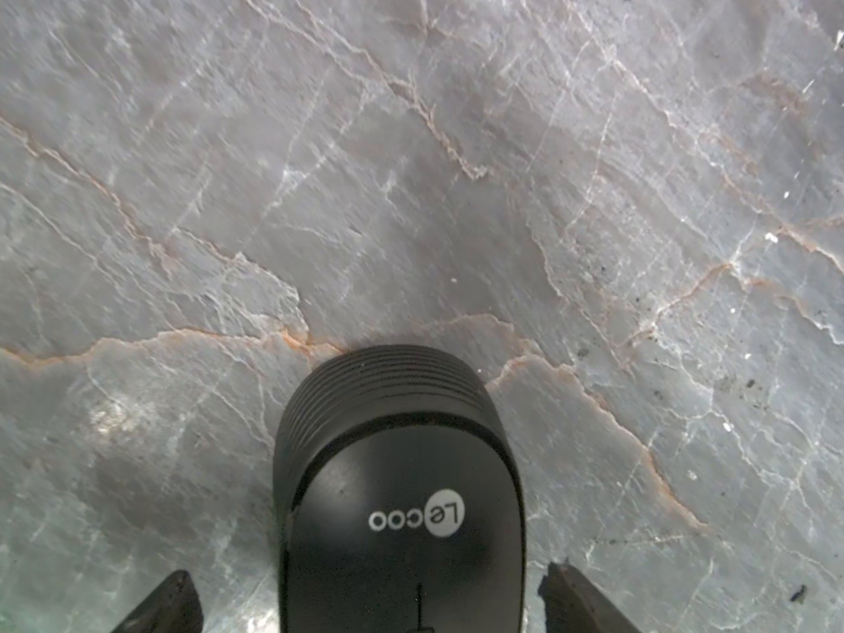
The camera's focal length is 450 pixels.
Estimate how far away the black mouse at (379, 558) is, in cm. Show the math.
Real size ≈ 5.7 cm
Edge pixels: (278, 564), (526, 551)
Apparent size = √((526 - 278)² + (564 - 551)²) = 248 px
Depth = focal length · real size / apparent size = 450 · 5.7 / 248 = 10.3 cm
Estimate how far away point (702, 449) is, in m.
0.143
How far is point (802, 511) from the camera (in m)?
0.151
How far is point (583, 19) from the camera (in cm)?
13.5
